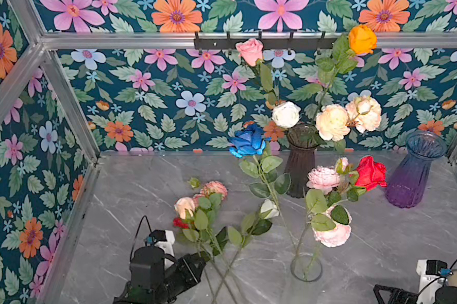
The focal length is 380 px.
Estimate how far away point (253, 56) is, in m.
0.848
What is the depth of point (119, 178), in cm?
117.1
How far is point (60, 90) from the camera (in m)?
1.033
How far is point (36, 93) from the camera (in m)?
0.970
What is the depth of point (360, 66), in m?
1.023
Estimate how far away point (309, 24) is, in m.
0.927
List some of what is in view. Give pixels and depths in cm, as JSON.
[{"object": "dark pink ribbed glass vase", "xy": [301, 139], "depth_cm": 93.0}, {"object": "pink double carnation stem", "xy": [330, 222], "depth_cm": 64.0}, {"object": "yellow rose stem", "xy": [362, 39], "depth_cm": 86.1}, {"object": "red rose stem", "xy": [371, 174], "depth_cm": 59.5}, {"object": "cream double-bloom flower stem", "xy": [334, 121], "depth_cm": 77.6}, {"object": "pink rose stem", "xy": [250, 50], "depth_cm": 84.5}]
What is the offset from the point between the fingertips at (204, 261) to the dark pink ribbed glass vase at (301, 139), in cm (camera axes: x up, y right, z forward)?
29.3, 23.3, 3.4
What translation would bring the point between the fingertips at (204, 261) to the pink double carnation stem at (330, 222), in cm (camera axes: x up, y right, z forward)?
11.5, 24.7, -25.6
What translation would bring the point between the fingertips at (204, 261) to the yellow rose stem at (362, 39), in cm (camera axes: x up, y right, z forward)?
51.4, 36.4, -3.6
